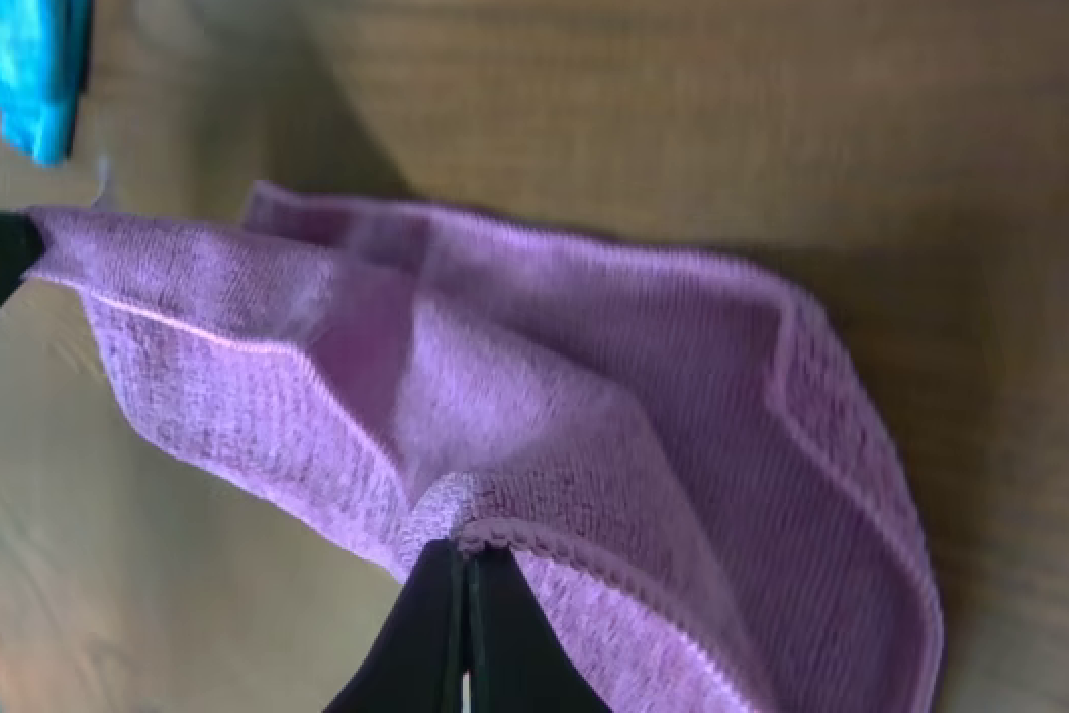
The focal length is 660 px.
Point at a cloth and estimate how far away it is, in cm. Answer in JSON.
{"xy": [443, 372], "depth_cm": 20.0}
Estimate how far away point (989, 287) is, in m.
0.130
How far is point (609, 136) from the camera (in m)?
0.184
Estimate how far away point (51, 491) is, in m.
0.553
